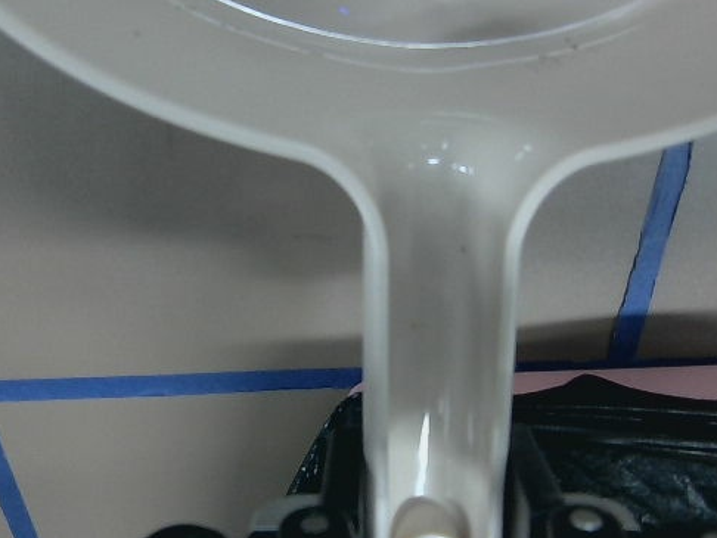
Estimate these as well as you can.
Prompt: Which lies at the greater depth: the surface at (298, 279) or the surface at (393, 177)?
Response: The surface at (298, 279)

Prompt: From this vantage point, how far off is the surface at (176, 173)?
Response: 211 mm

Prompt: Given the surface at (77, 420) and the surface at (192, 161), return the one farther from the camera.
Response: The surface at (77, 420)

Prompt: Can you see whether the surface at (244, 37) or the surface at (130, 497) is farther from the camera?
Response: The surface at (130, 497)

Prompt: Give the 3D distance separating the surface at (130, 497) and the surface at (192, 161).
Response: 151 mm

Prompt: What is the distance between the surface at (176, 173) and the surface at (298, 279), measured point to point?
Response: 52 mm

Prompt: Using depth, how far is the surface at (77, 420) from the surface at (393, 177)?
Response: 179 mm

